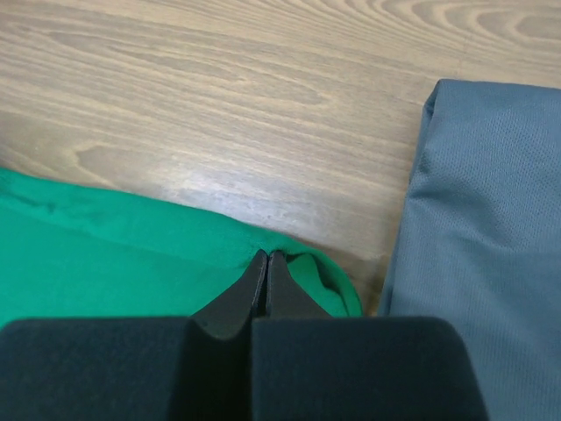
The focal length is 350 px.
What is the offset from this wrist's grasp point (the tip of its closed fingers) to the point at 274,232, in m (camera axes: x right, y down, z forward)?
(0.000, -0.005, 0.089)

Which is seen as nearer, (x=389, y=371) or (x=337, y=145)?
(x=389, y=371)

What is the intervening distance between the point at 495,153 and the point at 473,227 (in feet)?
0.117

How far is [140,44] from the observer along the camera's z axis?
0.289 metres

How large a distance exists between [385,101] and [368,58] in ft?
0.111

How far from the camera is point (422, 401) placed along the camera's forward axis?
0.030 m

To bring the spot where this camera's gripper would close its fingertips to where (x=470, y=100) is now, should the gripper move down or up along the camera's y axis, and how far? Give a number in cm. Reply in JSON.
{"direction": "up", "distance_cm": 7.1}

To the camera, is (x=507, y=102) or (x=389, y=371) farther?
(x=507, y=102)

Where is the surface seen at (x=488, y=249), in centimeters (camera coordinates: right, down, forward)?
(9.9, 1.8, 16.5)

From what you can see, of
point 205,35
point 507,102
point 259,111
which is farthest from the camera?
point 205,35

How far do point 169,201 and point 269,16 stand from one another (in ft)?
0.526

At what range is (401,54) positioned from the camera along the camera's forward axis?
0.754 feet

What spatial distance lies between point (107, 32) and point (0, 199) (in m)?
0.176

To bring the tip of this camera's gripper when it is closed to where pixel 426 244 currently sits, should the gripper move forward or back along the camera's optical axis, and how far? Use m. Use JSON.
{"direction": "forward", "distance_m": 0.019}

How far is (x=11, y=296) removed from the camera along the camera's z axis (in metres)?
0.287

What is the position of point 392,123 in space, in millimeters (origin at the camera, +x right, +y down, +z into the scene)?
(72, -59, 226)

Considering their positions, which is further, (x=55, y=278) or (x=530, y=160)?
(x=55, y=278)

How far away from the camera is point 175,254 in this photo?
262mm

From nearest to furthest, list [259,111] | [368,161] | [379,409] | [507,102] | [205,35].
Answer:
[379,409], [507,102], [368,161], [259,111], [205,35]

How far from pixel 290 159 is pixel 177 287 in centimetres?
12.7

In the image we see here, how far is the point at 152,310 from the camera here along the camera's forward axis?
26.1 centimetres

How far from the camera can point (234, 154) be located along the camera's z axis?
10.00 inches

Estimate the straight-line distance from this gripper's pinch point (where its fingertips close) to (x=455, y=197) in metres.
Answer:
0.093

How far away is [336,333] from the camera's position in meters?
0.033

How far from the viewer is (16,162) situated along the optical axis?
312mm

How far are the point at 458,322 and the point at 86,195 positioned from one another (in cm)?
28.1

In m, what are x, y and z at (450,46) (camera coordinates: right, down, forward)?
(0.110, -0.108, 0.222)
